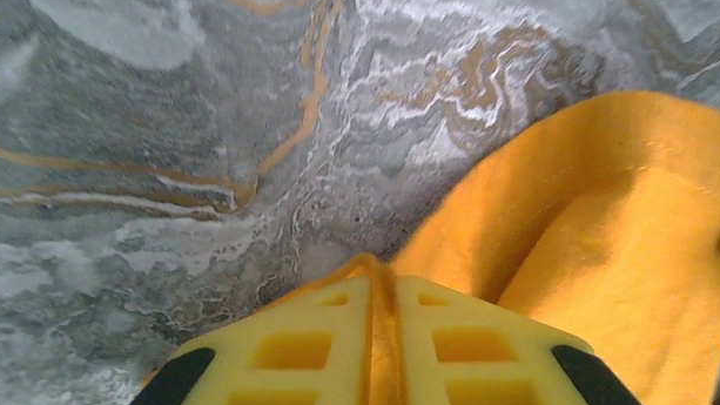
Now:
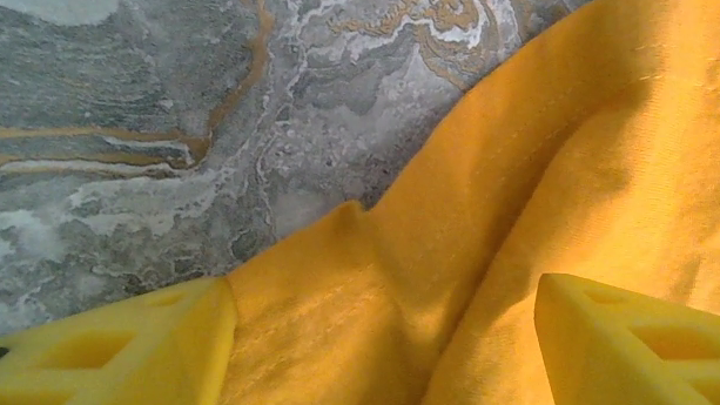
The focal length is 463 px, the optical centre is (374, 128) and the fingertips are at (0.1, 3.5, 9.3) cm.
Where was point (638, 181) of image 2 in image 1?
[617, 257]
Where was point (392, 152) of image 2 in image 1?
[412, 213]
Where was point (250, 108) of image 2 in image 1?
[295, 162]
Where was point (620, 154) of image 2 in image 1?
[604, 232]
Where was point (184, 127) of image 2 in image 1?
[234, 174]
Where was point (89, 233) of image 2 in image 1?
[127, 268]
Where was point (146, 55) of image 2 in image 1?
[209, 104]
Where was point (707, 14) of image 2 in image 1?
[683, 122]
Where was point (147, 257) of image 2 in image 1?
[178, 297]
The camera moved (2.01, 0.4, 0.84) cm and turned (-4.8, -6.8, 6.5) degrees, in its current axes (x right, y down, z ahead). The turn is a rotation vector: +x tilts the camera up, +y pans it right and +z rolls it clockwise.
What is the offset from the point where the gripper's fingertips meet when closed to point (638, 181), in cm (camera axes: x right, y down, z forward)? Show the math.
In image 1: (617, 257)
Lens distortion: small
Without the rotation = (617, 257) rotated by (4.8, 6.8, -6.5) degrees = (699, 191)
Parallax in x = 699 - 638 = 61 px
Pixels from centre = 699 - 374 = 325 px
Depth = (focal length * move right - pixels from centre * move ahead) / parallax = (463 * 2.01 - 325 * 0.84) / 61 = (930.63 - 273) / 61 = 657.63 / 61 = 10.8 cm
Right of the camera = (x - centre x) * depth / focal length = (638 - 374) * 10.8 / 463 = 6.2 cm
Down from the camera = (y - centre y) * depth / focal length = (181 - 128) * 10.8 / 463 = 1.2 cm
Offset = (right, down, depth) - fingertips = (6.2, 1.2, 10.8) - (0.1, 3.5, 9.3) = (6.1, -2.3, 1.5) cm
Between the fingers? no
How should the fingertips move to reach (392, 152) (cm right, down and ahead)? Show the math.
In image 1: (412, 213)
Lens distortion: small
Without the rotation = (412, 213) rotated by (4.8, 6.8, -6.5) degrees = (475, 167)
Parallax in x = 475 - 392 = 83 px
Pixels from centre = 475 - 374 = 101 px
Depth = (focal length * move right - pixels from centre * move ahead) / parallax = (463 * 2.01 - 101 * 0.84) / 83 = (930.63 - 84.84) / 83 = 845.79 / 83 = 10.2 cm
Right of the camera = (x - centre x) * depth / focal length = (392 - 374) * 10.2 / 463 = 0.4 cm
Down from the camera = (y - centre y) * depth / focal length = (152 - 128) * 10.2 / 463 = 0.5 cm
Offset = (right, down, depth) - fingertips = (0.4, 0.5, 10.2) - (0.1, 3.5, 9.3) = (0.3, -3.0, 0.9) cm
Between the fingers? no
